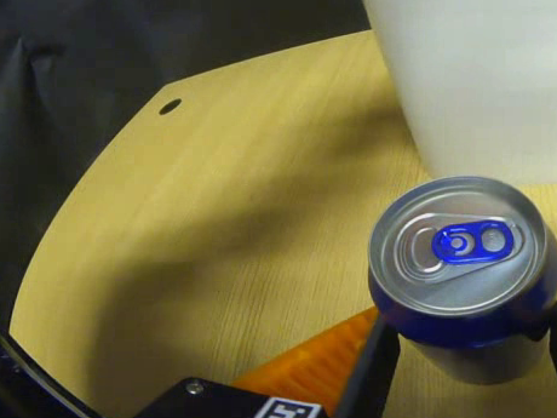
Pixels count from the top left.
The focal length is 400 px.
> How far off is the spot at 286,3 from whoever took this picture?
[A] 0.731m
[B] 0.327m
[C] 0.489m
[C] 0.489m
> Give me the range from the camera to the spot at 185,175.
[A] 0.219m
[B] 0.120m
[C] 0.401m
[C] 0.401m
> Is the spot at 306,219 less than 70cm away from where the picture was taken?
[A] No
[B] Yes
[B] Yes
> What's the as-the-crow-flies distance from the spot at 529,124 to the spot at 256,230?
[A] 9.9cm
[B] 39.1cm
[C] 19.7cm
[C] 19.7cm
